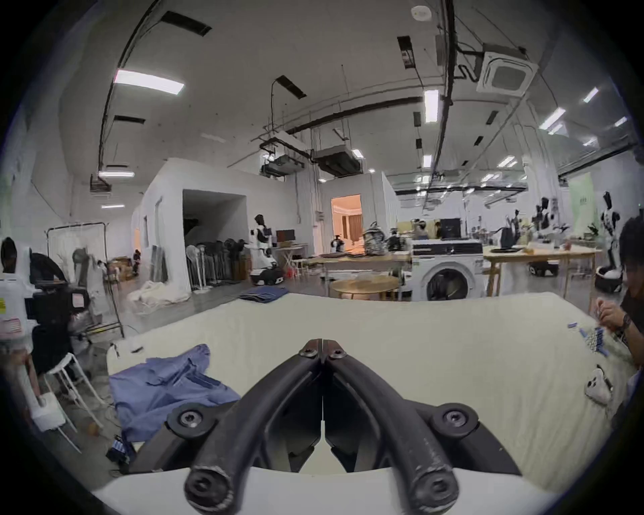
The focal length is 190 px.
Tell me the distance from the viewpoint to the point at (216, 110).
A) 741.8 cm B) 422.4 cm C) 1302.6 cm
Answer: B
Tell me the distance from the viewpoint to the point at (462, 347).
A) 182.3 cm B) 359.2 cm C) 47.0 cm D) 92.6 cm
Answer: C
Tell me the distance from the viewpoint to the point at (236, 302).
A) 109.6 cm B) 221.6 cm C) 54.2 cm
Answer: A
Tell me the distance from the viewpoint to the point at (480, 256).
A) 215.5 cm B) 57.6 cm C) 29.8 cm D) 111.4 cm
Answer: D
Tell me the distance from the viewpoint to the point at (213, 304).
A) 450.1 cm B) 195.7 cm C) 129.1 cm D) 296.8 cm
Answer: D
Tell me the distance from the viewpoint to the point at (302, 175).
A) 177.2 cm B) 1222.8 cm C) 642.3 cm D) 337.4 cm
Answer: C
